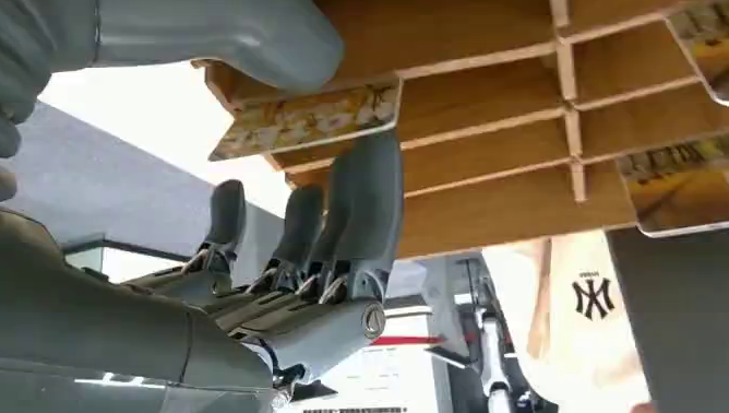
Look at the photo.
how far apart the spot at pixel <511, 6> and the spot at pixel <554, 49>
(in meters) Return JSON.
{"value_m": 0.02}
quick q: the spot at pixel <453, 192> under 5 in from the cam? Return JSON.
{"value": false}
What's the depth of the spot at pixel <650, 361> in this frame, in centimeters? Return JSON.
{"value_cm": 19}
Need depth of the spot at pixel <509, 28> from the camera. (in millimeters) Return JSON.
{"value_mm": 139}
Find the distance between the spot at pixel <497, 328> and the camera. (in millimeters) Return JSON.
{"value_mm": 2028}
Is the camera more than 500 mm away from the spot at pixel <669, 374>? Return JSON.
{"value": false}
